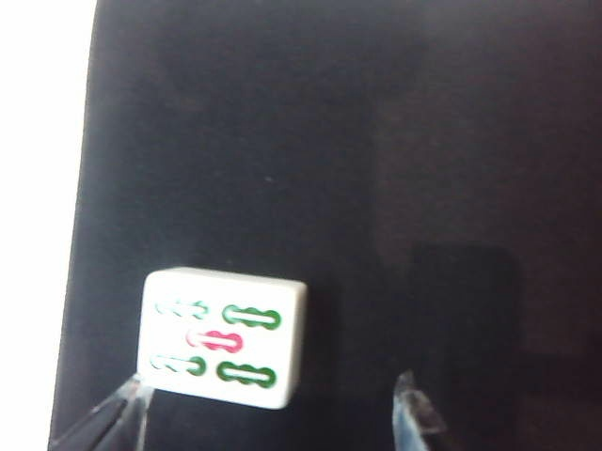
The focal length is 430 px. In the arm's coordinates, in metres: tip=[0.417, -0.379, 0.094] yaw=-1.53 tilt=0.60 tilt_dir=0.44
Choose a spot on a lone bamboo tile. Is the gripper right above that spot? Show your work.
Lone bamboo tile: at (224, 337)
Going straight down, the gripper lands at: (303, 361)
Gap right in the picture ≈ -0.022 m
Gap up in the picture ≈ 0.007 m
Picture right, in the arm's axes = (cos(yaw), sin(yaw)) = (cos(-1.53), sin(-1.53)) = (0.041, -0.999)
Picture up, in the arm's axes = (-sin(yaw), cos(yaw)) = (0.999, 0.041)
Move = gap right × picture right + gap up × picture up = -0.022 × (0.041, -0.999) + 0.007 × (0.999, 0.041) = (0.006, 0.022) m
New position = tip + move = (0.417, -0.379) + (0.006, 0.022) = (0.423, -0.357) m
Length of the move = √(0.006² + 0.022²) = 0.023 m
Lined up (within 0.02 m)? 0.023 ≥ 0.02, so no
